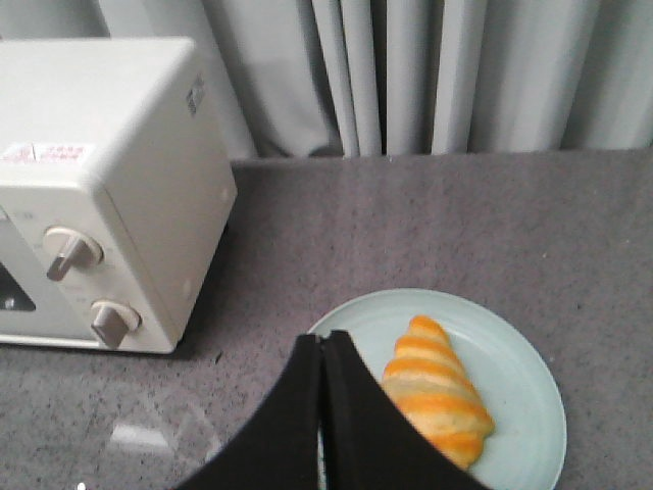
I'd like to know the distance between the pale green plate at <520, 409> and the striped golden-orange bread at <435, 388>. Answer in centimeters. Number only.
8.1
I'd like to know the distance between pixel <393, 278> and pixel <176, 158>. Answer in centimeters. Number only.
22.6
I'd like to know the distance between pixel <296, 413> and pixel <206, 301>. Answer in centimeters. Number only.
41.7
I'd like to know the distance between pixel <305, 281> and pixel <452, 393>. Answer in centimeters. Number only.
19.3
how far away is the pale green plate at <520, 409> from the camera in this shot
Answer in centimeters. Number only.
37.4
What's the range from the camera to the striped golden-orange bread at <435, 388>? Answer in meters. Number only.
0.341
